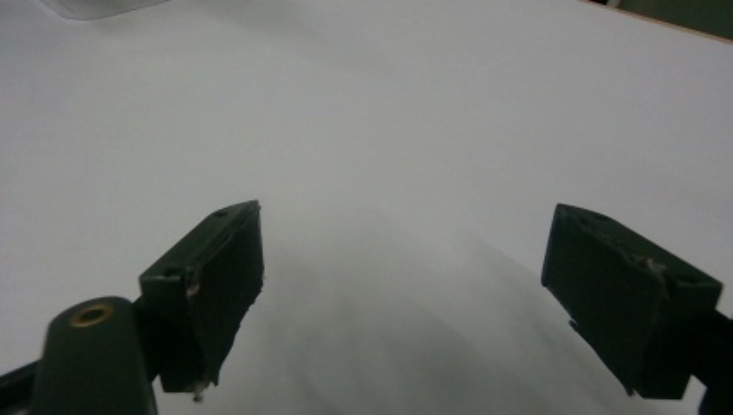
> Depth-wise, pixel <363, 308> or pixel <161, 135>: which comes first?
pixel <363, 308>
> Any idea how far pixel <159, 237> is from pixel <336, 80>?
roughly 5 inches
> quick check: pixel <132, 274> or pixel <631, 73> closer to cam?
pixel <132, 274>
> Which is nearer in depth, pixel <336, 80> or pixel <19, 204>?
pixel <19, 204>
